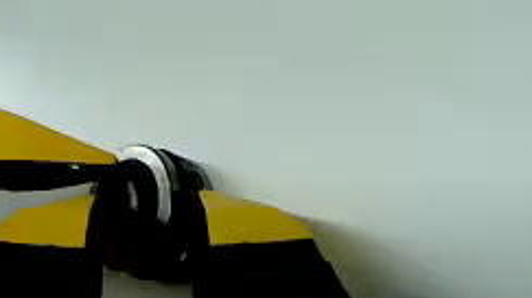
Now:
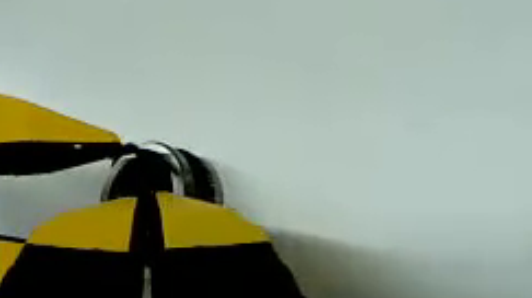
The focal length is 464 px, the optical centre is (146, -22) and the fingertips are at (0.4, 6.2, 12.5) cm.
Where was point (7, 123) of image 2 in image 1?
[2, 140]
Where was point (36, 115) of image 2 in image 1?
[32, 132]
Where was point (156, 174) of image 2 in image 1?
[140, 181]
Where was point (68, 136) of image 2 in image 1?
[65, 157]
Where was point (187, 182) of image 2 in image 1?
[173, 187]
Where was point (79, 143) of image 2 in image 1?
[77, 164]
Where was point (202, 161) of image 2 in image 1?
[192, 165]
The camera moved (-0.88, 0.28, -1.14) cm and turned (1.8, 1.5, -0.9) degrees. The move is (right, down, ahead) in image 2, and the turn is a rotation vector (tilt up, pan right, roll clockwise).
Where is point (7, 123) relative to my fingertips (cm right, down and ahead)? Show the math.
Match in image 1: (2, 140)
Lens distortion: too large to triangulate
Depth ≈ 14.3 cm
Right of the camera ≈ -4.6 cm
Down from the camera ≈ 4.8 cm
From the fingertips = (right, down, depth) - fingertips = (-4.6, 4.8, 14.3) - (0.4, 6.2, 12.5) = (-5.0, -1.4, 1.8) cm
Is that point where the fingertips would close? no
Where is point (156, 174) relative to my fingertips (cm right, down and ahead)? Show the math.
Match in image 1: (140, 181)
Lens distortion: large, but it has little effect on this depth
With the camera's turn undone = (140, 181) rotated by (-1.8, -1.5, 0.9) degrees = (124, 199)
Shift in x = 124 - 156 = -32 px
Pixels from centre = 124 - 146 = -22 px
Depth = (focal length × move right - pixels from centre × move ahead) / shift = (464 × (-0.88) - (-22) × (-1.14)) / (-32) = (-408.32 - 25.08) / (-32) = -433.4 / (-32) = 13.5 cm
Right of the camera ≈ 0.3 cm
Down from the camera ≈ 6.1 cm
From the fingertips = (right, down, depth) - fingertips = (0.3, 6.1, 13.5) - (0.4, 6.2, 12.5) = (-0.1, -0.1, 1.0) cm
Is that point where the fingertips would close? maybe
